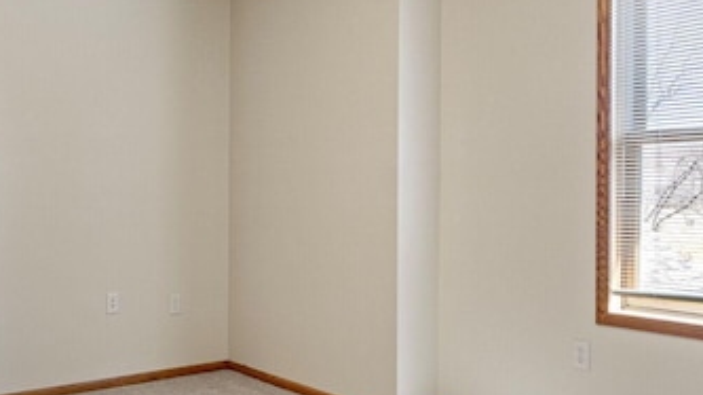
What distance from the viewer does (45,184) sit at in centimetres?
381

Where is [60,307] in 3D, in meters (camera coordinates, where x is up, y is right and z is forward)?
(-0.60, -1.58, 3.87)

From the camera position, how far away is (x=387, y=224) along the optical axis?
11.8 ft

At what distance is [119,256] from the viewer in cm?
412

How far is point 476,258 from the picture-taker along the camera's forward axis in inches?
141

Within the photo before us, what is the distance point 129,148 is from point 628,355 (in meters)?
2.77

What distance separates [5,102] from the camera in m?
3.65

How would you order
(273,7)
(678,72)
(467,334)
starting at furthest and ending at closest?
1. (273,7)
2. (467,334)
3. (678,72)

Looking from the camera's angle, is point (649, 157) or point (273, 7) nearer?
point (649, 157)

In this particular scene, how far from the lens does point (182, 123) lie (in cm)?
442

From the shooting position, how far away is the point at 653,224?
3.07 metres

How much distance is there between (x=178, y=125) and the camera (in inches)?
173

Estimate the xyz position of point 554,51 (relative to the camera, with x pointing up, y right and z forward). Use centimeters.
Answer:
(63, 86, 327)

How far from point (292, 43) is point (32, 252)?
182 centimetres

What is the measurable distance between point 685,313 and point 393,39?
171 cm

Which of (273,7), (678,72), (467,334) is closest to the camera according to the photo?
(678,72)

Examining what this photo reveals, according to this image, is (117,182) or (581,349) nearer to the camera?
(581,349)

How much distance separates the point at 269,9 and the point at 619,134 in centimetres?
214

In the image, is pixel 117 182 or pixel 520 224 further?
pixel 117 182

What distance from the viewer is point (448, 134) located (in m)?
3.69

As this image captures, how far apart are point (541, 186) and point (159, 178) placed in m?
2.20

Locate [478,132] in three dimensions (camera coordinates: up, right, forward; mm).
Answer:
(311, 588, 3563)

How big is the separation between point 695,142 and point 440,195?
1182 millimetres
